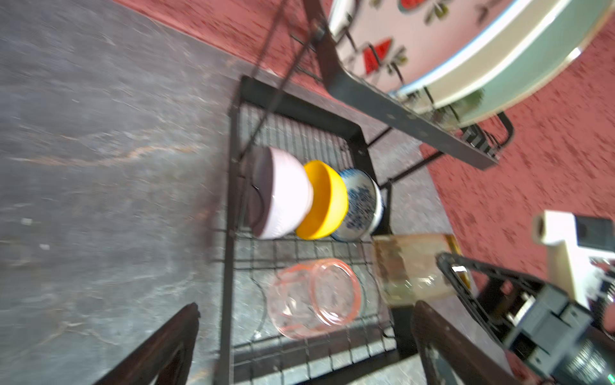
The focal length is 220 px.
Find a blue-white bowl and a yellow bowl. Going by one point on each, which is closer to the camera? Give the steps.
Blue-white bowl: pixel (366, 206), depth: about 37.6 cm
Yellow bowl: pixel (323, 219), depth: about 28.6 cm
Compare the depths: 28.6 < 37.6
Closer to the camera: yellow bowl
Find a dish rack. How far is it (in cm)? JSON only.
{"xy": [295, 361], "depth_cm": 28.1}
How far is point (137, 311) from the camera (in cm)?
22.3
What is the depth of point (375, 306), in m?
0.387
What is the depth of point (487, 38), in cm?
12.7
